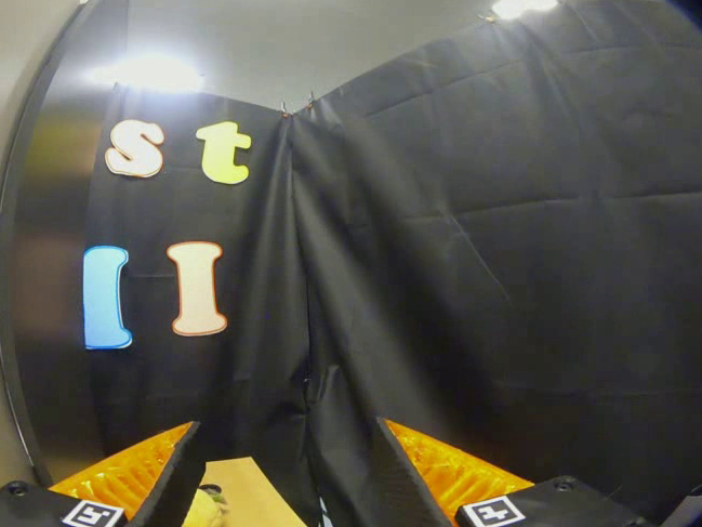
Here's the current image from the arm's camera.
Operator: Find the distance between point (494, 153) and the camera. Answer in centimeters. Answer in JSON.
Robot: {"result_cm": 63}
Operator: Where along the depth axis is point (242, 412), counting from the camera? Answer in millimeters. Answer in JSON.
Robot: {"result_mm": 939}
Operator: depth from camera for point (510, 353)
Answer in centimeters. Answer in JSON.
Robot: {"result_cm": 58}
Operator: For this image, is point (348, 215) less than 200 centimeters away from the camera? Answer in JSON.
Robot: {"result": true}
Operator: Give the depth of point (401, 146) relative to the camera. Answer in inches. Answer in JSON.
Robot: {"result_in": 32}
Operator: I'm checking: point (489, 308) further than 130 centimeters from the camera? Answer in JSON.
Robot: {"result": false}
